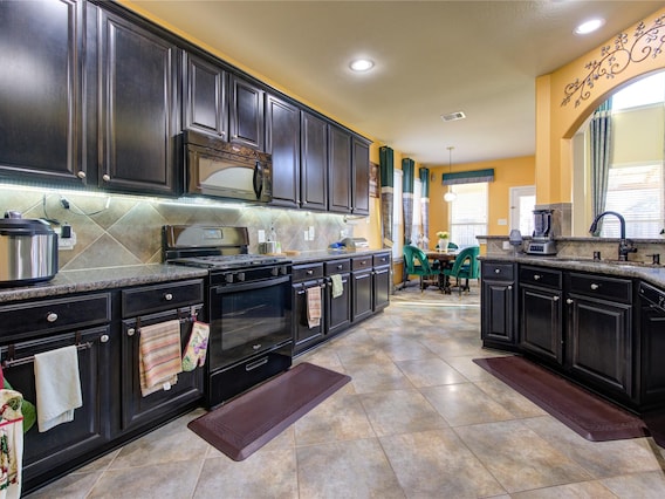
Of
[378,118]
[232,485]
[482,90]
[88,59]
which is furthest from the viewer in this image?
[378,118]

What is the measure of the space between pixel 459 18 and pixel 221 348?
2955 millimetres

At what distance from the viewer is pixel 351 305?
3611mm

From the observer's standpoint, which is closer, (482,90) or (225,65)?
(225,65)

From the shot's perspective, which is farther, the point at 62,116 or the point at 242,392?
the point at 242,392

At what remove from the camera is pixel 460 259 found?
5635mm

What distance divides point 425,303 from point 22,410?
4806 mm

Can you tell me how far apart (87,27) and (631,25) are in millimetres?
3786

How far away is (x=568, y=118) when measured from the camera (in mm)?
3007

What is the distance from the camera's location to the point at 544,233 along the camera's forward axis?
308 cm

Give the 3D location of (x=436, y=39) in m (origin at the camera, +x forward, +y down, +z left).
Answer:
(2.60, -1.76, -0.86)

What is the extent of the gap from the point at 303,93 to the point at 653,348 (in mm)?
3685

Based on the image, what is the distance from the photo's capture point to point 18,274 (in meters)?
1.31

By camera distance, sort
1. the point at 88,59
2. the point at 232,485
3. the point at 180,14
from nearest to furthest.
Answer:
the point at 232,485 < the point at 88,59 < the point at 180,14

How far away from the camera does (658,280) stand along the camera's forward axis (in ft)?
5.31

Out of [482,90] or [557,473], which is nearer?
[557,473]

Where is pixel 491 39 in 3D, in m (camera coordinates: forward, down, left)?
(2.62, -1.77, -1.33)

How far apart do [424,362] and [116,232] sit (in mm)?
2647

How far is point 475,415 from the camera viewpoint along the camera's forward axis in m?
1.97

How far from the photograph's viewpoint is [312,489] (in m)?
1.39

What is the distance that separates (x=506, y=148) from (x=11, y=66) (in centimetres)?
694

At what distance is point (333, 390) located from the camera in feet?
7.49

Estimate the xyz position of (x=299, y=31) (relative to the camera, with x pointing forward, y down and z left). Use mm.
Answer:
(2447, -1731, 266)
